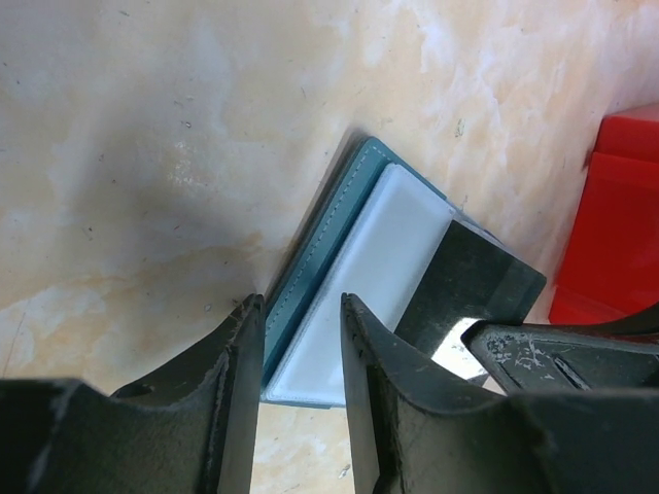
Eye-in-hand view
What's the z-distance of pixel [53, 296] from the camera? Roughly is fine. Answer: 11 cm
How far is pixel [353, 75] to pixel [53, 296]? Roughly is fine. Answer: 11 cm
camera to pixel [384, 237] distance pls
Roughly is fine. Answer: 17 cm
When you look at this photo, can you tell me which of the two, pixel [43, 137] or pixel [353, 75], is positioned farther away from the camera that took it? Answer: pixel [353, 75]
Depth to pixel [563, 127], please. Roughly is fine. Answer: 24 cm
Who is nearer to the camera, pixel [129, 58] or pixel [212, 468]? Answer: pixel [212, 468]
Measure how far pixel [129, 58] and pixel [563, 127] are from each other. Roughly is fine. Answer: 22 cm
